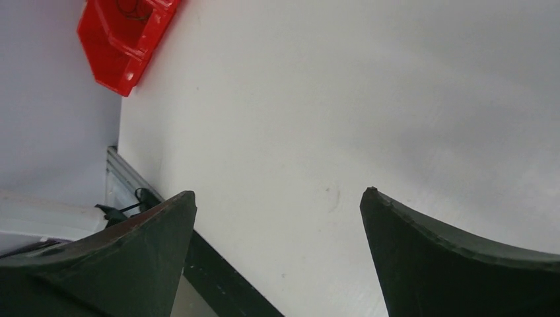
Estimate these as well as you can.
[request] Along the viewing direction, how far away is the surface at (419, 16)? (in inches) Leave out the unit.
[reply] 10.9
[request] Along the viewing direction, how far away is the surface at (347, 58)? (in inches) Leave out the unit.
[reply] 13.0
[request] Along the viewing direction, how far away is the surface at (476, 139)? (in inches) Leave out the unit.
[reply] 10.4
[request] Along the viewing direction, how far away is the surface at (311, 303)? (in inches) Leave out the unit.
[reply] 16.2
